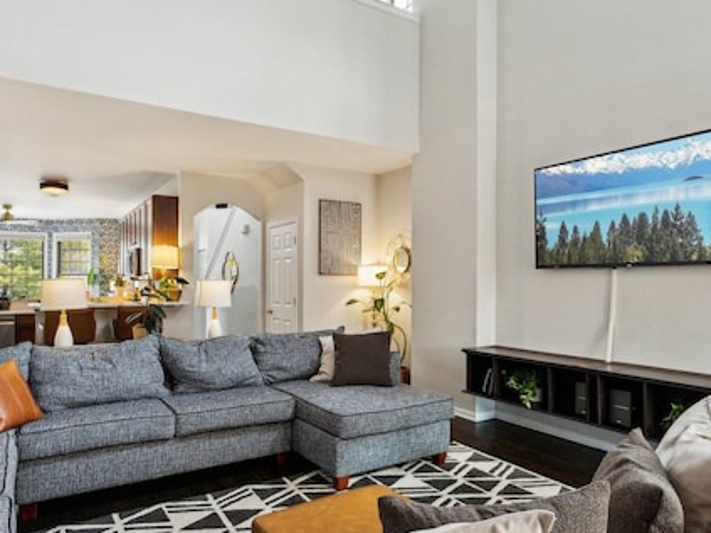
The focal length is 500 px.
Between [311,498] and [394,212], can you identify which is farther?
[394,212]

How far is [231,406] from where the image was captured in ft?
9.83

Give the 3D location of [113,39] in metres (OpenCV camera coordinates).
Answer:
(-1.72, -1.60, 3.53)

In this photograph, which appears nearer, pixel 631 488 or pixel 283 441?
pixel 631 488

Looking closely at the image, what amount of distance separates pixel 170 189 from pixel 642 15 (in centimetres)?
546

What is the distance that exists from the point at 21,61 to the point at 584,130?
13.2 ft

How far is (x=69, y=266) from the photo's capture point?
11022 mm

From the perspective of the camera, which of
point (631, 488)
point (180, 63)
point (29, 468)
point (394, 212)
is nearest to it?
point (631, 488)

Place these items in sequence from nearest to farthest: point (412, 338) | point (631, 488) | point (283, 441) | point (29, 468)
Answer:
point (631, 488)
point (29, 468)
point (283, 441)
point (412, 338)

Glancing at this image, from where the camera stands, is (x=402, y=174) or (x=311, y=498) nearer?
(x=311, y=498)

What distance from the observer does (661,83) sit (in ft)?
11.6

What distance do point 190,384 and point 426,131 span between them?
3254 mm

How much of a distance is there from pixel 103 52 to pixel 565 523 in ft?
12.8

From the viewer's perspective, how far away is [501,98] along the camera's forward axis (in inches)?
181

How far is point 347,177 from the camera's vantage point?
610 centimetres

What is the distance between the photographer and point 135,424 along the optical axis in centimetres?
267

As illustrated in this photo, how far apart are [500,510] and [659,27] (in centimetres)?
377

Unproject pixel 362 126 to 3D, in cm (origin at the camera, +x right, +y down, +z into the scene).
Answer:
(5, -130, 476)

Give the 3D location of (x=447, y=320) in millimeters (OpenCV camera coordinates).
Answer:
(859, 509, 4763)

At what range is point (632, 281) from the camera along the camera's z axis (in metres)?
3.67

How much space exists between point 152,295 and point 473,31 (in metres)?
4.69

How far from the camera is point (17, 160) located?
5493 millimetres

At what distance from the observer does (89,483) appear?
2.57 m
